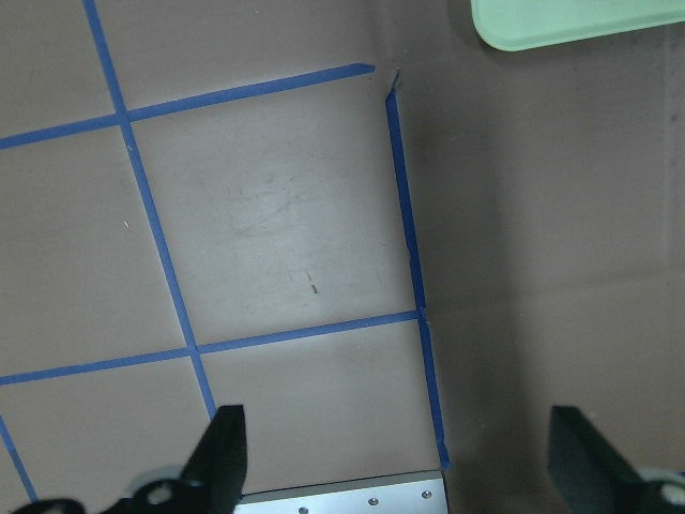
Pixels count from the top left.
**Question:** Find the real distance, not the image one, between pixel (151,231) and pixel (493,177). I need it in m.
**Answer:** 0.33

**Question:** how far away is pixel (626,269) from pixel (409,107)
I need it in m.
**Answer:** 0.27

**Question:** Pixel (493,177) — depth in m?
**Answer:** 0.46

**Question:** Now determine: pixel (99,493) or pixel (309,289), which is farther from the camera?
**Answer:** pixel (99,493)

**Question:** i need the depth for pixel (409,107)
I need it in m.
**Answer:** 0.44

